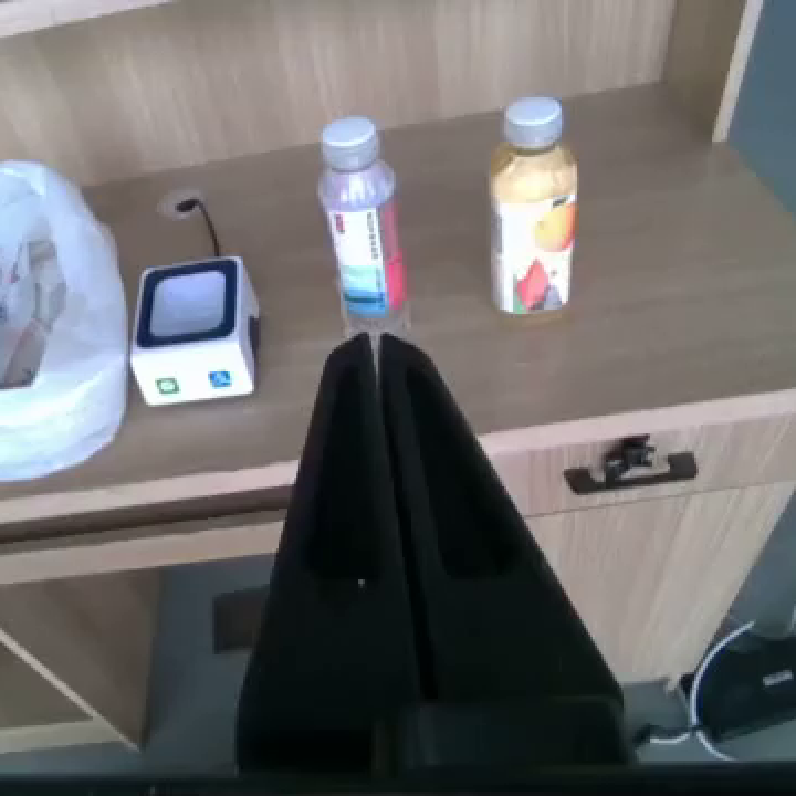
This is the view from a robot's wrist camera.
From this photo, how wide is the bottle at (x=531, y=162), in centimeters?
~5.9 centimeters

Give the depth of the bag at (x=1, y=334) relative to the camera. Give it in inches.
~28.1 inches

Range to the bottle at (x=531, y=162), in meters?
~0.514 meters

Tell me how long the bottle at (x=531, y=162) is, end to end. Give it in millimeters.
~174 millimeters

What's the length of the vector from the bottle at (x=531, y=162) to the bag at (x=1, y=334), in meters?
~0.520 meters

